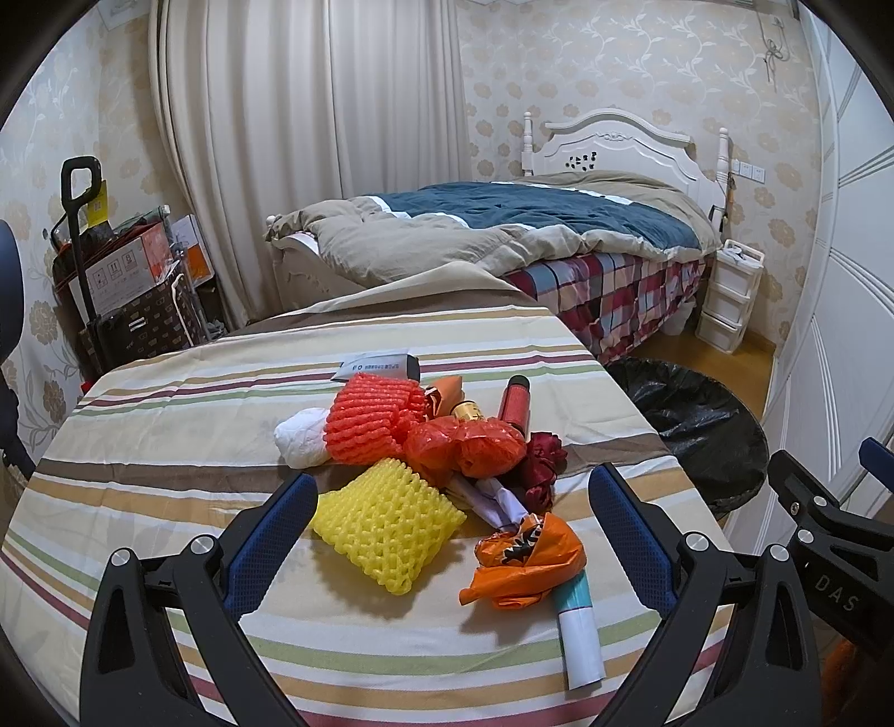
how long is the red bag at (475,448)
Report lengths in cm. 7
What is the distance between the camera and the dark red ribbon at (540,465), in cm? 21
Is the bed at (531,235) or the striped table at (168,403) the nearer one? striped table
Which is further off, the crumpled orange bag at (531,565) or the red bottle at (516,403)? red bottle
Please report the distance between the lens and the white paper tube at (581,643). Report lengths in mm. 124
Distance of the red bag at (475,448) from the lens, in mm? 190
